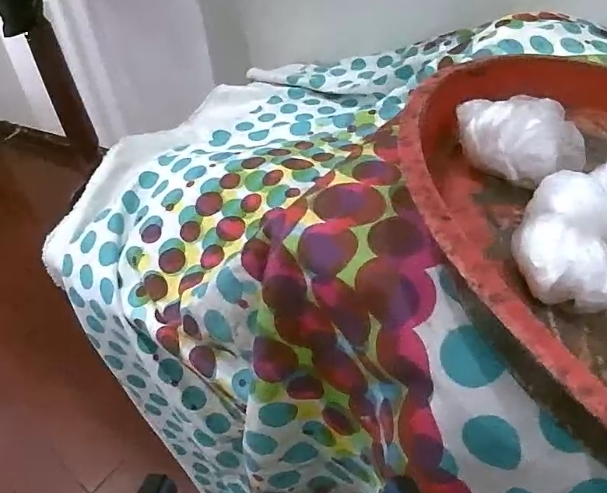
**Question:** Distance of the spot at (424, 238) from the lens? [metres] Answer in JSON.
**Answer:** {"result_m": 0.201}

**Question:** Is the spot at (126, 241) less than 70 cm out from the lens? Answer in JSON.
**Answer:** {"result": true}

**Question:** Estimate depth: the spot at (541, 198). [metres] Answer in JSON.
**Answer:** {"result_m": 0.173}

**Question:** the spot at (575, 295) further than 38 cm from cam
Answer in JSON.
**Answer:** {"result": false}

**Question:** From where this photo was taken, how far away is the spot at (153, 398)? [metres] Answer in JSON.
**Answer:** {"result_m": 0.460}

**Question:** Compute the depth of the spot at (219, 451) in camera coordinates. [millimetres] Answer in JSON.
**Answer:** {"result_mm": 435}

